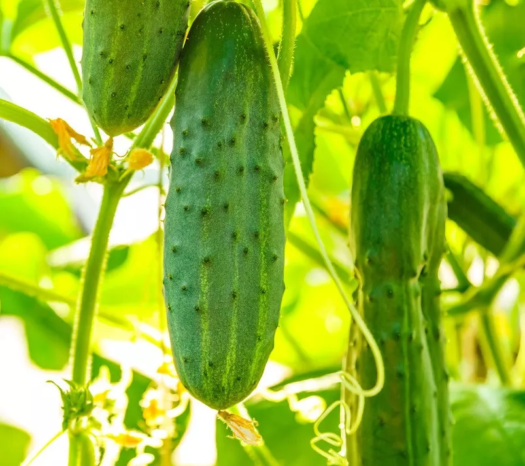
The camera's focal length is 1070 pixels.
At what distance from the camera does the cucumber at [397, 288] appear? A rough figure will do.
411 millimetres, roughly.
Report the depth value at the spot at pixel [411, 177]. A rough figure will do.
Roughly 416 millimetres from the viewpoint.
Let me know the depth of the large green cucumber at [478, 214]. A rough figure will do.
Approximately 505 millimetres.
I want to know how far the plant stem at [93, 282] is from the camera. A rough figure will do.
Depth: 425 millimetres.
